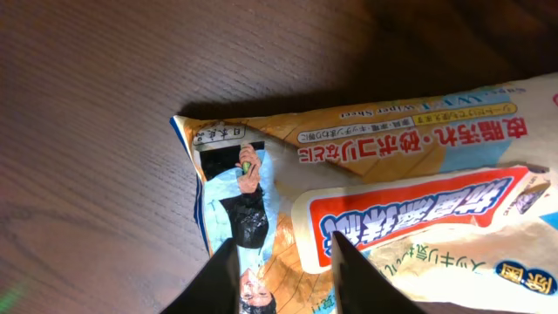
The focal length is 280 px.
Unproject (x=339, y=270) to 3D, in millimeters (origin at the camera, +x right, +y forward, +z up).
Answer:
(17, 77, -31)

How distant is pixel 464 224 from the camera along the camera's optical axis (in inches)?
4.43

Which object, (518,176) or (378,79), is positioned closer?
(518,176)

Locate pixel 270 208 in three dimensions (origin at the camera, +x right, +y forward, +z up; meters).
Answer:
(-0.002, 0.110, -0.020)

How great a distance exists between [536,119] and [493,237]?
49mm

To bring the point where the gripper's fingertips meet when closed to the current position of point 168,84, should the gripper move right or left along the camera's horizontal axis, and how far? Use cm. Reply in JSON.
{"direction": "left", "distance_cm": 5.7}

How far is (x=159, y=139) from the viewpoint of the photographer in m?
0.16

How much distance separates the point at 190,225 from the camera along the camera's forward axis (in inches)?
7.15

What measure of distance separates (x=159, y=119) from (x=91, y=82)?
0.04 m

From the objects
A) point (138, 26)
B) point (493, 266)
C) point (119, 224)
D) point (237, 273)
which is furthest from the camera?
point (119, 224)

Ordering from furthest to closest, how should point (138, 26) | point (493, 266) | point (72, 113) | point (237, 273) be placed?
point (72, 113)
point (138, 26)
point (493, 266)
point (237, 273)

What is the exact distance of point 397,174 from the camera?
103mm

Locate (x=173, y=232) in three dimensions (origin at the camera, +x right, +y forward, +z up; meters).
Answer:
(-0.067, 0.185, -0.050)

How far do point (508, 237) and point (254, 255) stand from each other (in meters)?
0.10

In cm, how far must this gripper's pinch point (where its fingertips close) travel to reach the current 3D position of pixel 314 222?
2.2

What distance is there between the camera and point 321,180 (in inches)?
4.21

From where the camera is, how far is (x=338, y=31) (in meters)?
0.13

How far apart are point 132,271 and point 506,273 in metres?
0.22

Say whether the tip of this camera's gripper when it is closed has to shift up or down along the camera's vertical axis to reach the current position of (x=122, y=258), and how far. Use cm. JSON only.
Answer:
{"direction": "down", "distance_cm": 3.8}

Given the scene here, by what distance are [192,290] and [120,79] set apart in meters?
0.13

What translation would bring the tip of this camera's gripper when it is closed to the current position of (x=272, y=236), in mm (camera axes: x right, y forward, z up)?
(-1, 16, 3)

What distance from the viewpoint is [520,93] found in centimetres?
10.4

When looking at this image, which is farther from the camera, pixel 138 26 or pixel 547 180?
pixel 138 26

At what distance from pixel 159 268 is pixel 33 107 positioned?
0.13 metres

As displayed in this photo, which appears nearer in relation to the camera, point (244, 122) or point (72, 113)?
point (244, 122)

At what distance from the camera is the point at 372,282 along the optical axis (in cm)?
6.3

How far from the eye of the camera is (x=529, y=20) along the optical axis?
120 mm
